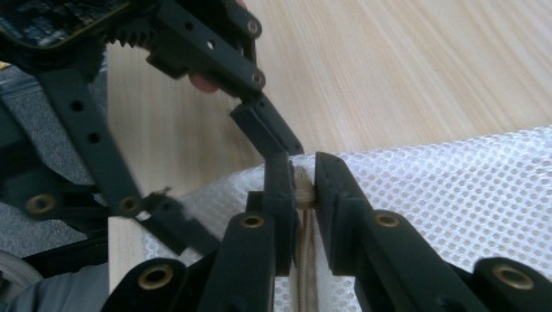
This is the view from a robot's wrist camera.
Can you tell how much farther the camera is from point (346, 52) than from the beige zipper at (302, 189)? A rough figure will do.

3 inches

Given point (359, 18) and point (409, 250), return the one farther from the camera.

point (359, 18)

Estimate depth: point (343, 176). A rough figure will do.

3 inches

